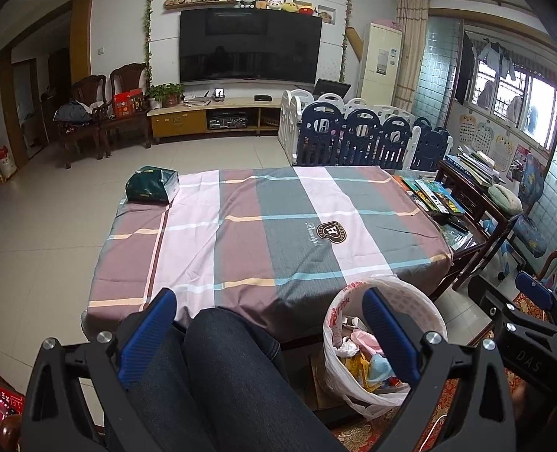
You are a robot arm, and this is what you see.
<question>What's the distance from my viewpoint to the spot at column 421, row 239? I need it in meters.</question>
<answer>Its depth is about 0.592 meters.</answer>
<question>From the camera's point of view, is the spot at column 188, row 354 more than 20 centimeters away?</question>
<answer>yep</answer>
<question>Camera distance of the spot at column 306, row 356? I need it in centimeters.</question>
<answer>I'd estimate 70.0 centimeters.</answer>
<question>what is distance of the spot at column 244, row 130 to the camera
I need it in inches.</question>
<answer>About 98.6 inches from the camera.</answer>
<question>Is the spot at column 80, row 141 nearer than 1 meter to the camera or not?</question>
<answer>nope</answer>
